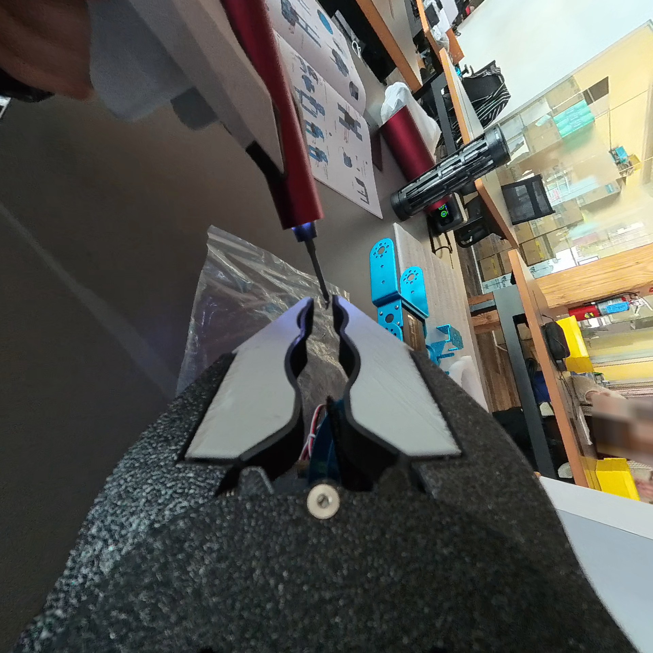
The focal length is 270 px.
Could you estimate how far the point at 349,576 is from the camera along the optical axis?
0.139 ft

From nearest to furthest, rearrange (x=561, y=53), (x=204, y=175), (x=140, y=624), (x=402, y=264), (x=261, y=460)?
(x=140, y=624)
(x=261, y=460)
(x=204, y=175)
(x=402, y=264)
(x=561, y=53)

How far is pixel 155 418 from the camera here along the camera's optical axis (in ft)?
0.539

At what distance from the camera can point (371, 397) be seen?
0.256 ft

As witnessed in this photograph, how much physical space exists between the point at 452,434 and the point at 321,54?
577 mm

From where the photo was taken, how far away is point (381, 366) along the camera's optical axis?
0.089 m

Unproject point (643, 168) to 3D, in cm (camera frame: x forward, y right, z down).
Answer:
(317.2, 367.2, -182.9)

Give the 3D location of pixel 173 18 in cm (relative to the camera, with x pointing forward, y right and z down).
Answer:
(7.9, -4.4, -8.8)

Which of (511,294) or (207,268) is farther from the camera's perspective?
(511,294)

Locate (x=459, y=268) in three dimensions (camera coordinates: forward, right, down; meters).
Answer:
(0.710, 0.344, -0.150)

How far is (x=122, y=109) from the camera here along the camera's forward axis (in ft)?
0.347

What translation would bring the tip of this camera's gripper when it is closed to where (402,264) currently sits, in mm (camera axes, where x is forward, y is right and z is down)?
(308, 128, -88)

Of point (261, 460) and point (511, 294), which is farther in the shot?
point (511, 294)

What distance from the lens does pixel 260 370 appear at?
8.7cm

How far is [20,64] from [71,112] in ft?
0.195

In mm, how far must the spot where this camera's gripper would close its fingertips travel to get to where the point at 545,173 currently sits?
5237

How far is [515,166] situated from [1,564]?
5586 mm

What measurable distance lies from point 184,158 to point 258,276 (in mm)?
110

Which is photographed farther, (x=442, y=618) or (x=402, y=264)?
(x=402, y=264)

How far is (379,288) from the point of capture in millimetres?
236

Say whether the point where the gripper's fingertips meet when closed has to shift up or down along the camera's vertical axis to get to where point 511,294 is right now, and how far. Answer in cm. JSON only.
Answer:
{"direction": "up", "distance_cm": 12.6}

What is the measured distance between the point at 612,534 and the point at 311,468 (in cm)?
45.9

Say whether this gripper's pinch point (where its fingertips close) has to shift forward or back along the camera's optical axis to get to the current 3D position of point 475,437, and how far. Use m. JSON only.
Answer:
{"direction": "back", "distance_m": 0.085}

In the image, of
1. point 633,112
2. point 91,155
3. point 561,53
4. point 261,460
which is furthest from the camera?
point 561,53

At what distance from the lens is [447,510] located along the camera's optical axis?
0.050 m

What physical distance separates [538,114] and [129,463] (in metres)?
5.937

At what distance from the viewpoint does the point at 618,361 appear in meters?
4.335
